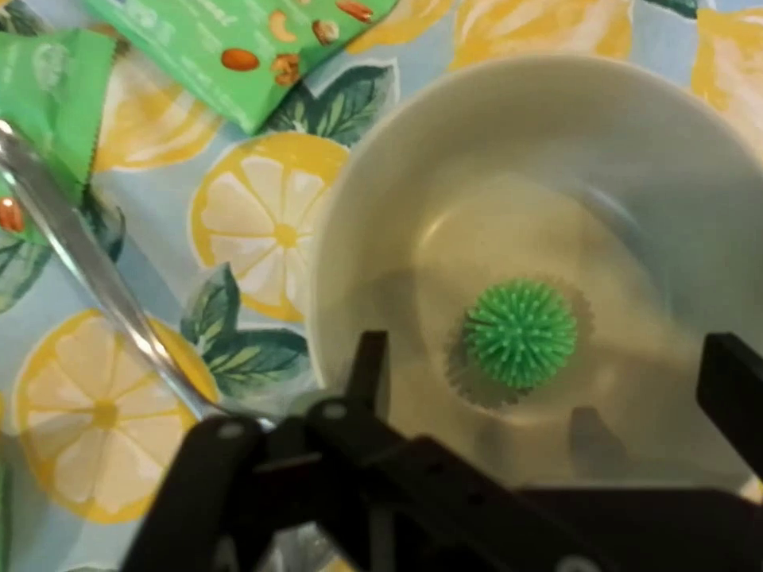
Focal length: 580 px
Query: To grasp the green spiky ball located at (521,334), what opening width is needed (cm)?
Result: Around 3.8 cm.
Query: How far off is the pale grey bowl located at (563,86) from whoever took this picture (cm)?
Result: Around 18.4 cm.
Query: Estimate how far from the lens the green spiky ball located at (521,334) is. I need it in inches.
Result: Around 7.8 in.
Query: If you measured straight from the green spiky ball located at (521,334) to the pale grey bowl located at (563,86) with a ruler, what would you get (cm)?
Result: Around 8.1 cm.
